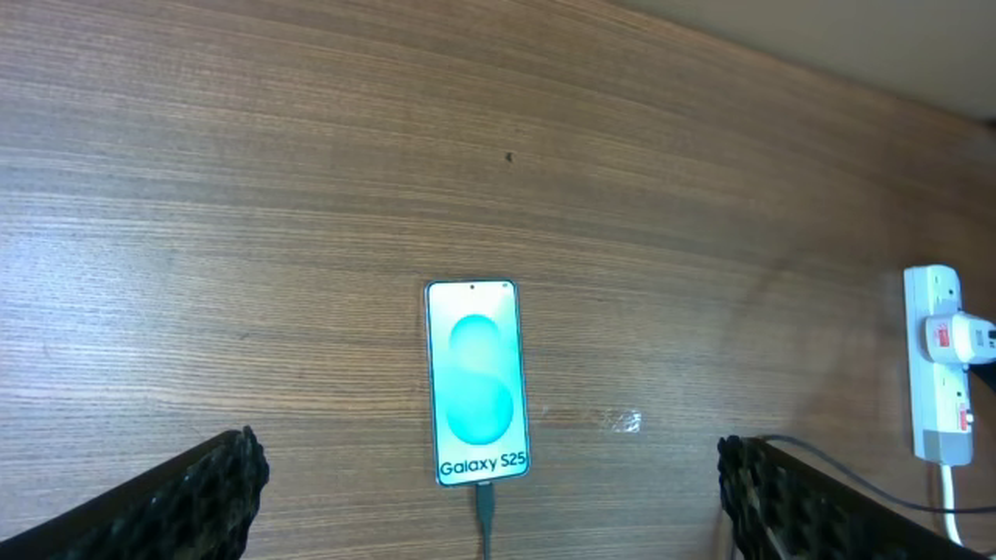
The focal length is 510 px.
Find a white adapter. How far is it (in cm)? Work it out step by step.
Pixel: (942, 347)
Edge pixels: (946, 267), (959, 464)
Size in pixels = √((959 − 946)² + (464 − 267)²) = 197 px
Actual size ≈ 20.4 cm
Distance = focal length × actual size / size in pixels = 510 × 20.4 / 197 = 52.8 cm
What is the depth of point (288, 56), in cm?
36.6
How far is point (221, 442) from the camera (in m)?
0.086
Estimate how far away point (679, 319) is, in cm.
44.5
